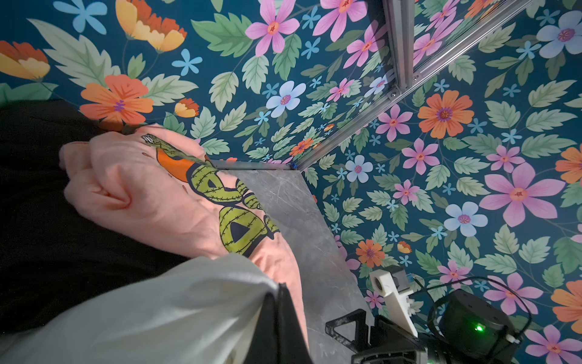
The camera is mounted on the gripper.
I need the actual distance from the surface at 375,143 to the black garment at 47,235, not the on-screen one. [mm]
Answer: About 716 mm apart.
I need the actual distance from the surface at 255,101 to the surface at 368,182, not the on-screen one. [mm]
Answer: About 476 mm apart.
I need the actual distance from the surface at 80,253 to the surface at 456,155, not the on-screen one. [mm]
Answer: About 756 mm apart.
I need the actual distance from the surface at 287,72 to the surface at 58,183, not the on-screen one. [mm]
Answer: About 318 mm apart.
Looking at this photo, what's the depth of the surface at 368,182, in mm?
Answer: It's 673 mm away.
Which is further off, the surface at 287,72 or the black garment at 47,235?
Answer: The surface at 287,72 is the farther one.
distance camera the surface at 255,101
[mm]
Answer: Around 364 mm.
